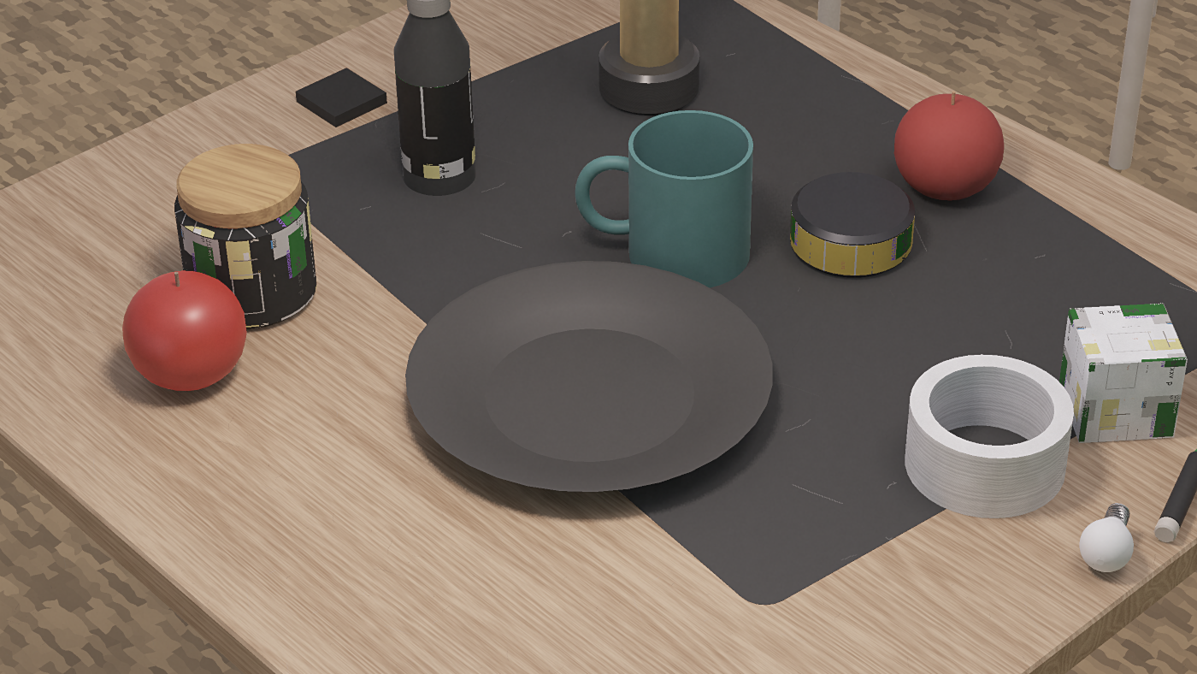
depth check: the surface at (974,623) beyond the mug seen at (681,208)?
Options: Yes | No
Answer:
No
Where along the depth axis is the box seen at (1123,372), counting from the camera?
Options: 1.1 m | 1.5 m
Answer:
1.5 m
Figure out the depth difference between the surface at (1178,589) and the closer plate seen at (589,376)
Options: 4.9 m | 2.8 m | 0.9 m | 1.6 m
Answer:
0.9 m
Q: distance between the box seen at (1123,372) and the plate seen at (589,376)?
Options: 0.7 m | 0.3 m
Answer:
0.3 m
